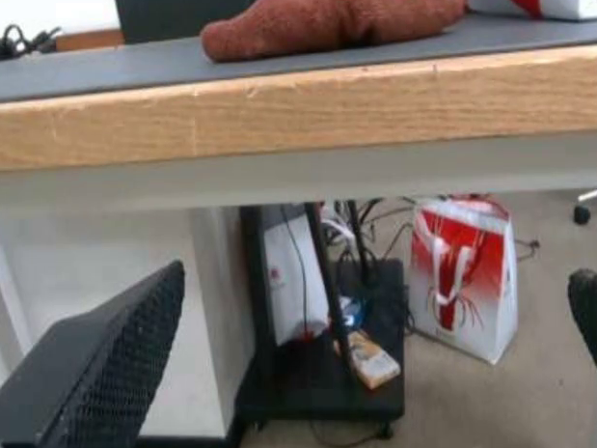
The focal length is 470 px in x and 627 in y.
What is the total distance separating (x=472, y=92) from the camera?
0.598 feet

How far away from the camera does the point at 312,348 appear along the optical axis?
1347mm

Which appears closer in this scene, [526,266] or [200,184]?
[200,184]

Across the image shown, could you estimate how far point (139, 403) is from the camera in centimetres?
9.8

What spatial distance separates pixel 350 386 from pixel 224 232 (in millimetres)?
434

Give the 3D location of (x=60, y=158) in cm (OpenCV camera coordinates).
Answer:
(-10.8, -2.2, 22.6)

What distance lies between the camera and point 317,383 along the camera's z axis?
4.016 feet

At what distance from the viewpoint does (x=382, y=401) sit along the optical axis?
1.134 m

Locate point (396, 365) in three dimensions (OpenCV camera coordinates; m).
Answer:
(0.261, 0.281, 1.221)

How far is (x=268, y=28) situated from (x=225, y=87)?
0.202 ft

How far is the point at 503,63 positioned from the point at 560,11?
12.6 cm

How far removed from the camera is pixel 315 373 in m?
1.261

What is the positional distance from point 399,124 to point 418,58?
0.029m

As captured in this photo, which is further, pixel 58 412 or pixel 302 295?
pixel 302 295

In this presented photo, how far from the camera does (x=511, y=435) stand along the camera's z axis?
108.4 centimetres

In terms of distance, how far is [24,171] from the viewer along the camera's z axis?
233mm

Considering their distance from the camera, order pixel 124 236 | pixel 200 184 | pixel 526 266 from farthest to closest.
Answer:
pixel 526 266 > pixel 124 236 > pixel 200 184
